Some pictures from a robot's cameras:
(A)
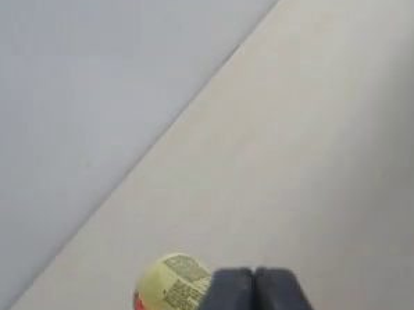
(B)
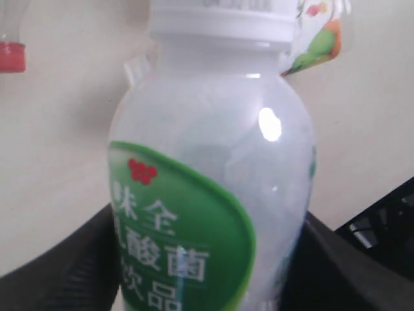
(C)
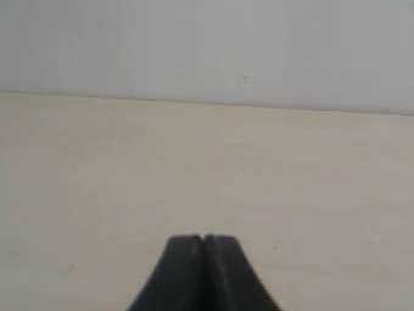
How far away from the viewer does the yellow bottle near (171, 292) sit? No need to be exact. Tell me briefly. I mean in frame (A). 20 inches or so.
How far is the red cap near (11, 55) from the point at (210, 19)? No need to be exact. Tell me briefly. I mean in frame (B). Just about 8 inches.
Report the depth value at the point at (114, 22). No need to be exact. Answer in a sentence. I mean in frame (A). It's 30 inches away.
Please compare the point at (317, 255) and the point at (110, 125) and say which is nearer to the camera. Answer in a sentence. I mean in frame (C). The point at (317, 255) sits closer.
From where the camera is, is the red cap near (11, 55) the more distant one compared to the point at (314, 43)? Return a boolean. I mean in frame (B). False
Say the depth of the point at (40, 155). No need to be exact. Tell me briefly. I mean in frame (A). Estimated at 29 inches.
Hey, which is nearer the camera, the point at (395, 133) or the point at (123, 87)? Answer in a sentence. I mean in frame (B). Pretty sure it's the point at (123, 87).
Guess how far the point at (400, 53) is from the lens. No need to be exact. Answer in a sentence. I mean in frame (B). The point at (400, 53) sits about 13 inches away.
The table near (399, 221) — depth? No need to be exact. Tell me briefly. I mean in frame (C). Roughly 20 inches from the viewpoint.
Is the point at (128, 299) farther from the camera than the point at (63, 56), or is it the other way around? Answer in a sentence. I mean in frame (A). It would be the point at (63, 56).
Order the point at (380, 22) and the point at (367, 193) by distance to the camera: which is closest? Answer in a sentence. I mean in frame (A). The point at (367, 193) is closest.
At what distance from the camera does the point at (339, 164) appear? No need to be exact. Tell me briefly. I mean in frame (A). Approximately 24 inches.
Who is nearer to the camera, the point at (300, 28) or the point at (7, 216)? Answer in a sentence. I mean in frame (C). The point at (7, 216) is in front.
